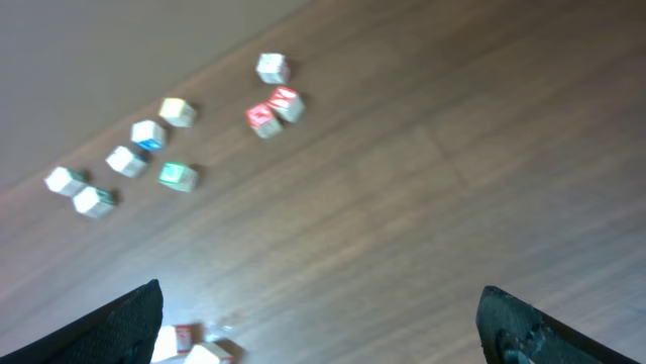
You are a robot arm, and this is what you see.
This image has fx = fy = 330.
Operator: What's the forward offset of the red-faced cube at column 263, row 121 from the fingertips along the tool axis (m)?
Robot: 0.343 meters
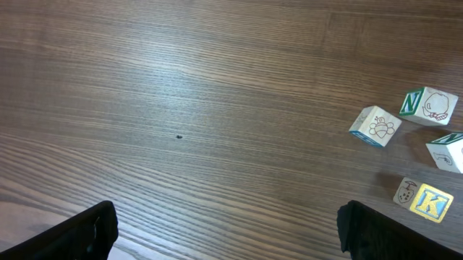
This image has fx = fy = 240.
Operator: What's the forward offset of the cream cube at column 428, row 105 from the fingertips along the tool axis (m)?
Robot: 0.138 meters
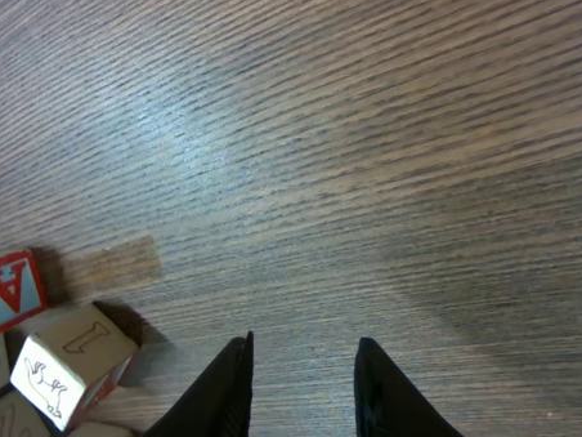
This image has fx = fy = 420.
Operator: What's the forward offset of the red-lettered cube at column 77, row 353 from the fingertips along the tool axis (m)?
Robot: 0.046 meters
